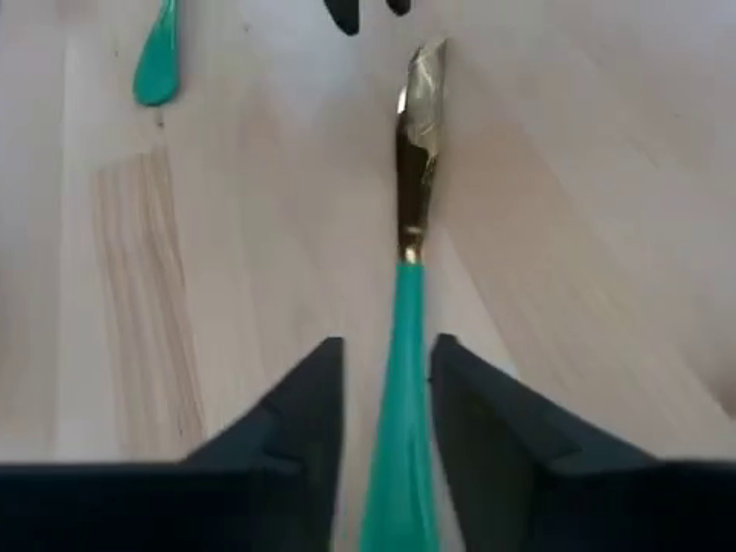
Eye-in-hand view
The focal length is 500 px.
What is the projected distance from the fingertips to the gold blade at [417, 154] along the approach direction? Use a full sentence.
The fingertips would come level with the gold blade at [417, 154] after a forward move of 3.3in.
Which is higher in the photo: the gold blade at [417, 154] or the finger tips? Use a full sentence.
In the photo, the gold blade at [417, 154] appears higher than the finger tips.
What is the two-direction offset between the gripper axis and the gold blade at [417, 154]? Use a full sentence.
The sideways and vertical offset from the gripper's axis to the gold blade at [417, 154] is 0.6in right and 1.4in up.
